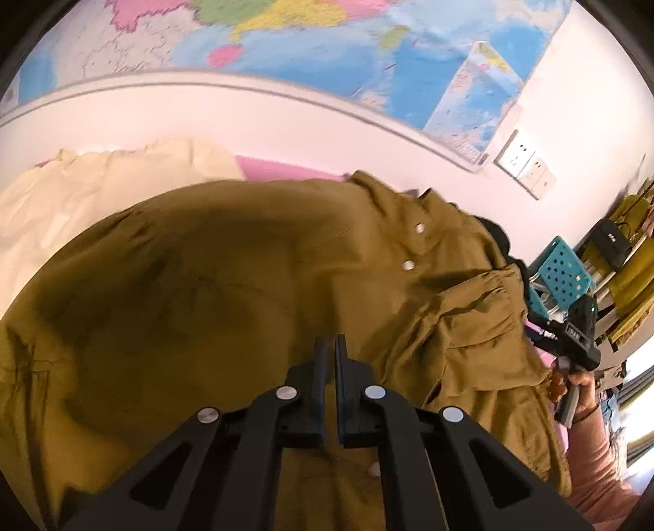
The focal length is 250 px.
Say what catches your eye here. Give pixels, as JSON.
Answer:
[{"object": "teal perforated basket", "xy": [562, 278]}, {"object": "olive-brown button shirt", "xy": [229, 286]}, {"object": "cream garment", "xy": [94, 192]}, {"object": "world map", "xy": [327, 53]}]

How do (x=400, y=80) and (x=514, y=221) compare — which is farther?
(x=514, y=221)

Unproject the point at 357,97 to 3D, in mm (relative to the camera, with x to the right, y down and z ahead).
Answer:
(34, -200, 221)

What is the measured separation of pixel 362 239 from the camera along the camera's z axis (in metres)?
0.256

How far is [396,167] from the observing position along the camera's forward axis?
32.3 cm

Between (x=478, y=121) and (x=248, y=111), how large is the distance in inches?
12.41

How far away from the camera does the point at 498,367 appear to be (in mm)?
251

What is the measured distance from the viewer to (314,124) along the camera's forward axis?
24.3cm

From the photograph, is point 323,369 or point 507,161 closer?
point 323,369

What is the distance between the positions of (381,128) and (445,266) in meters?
0.195

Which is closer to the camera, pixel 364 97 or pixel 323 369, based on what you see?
pixel 323 369

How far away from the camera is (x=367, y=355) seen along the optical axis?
0.659 ft

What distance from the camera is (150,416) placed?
110 millimetres

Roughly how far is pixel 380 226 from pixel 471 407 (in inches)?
9.24

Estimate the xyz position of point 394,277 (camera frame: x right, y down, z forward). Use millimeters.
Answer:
(77, -2, 279)

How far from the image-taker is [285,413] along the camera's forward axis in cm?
6.9

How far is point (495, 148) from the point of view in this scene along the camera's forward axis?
309mm

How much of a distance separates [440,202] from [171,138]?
365 millimetres
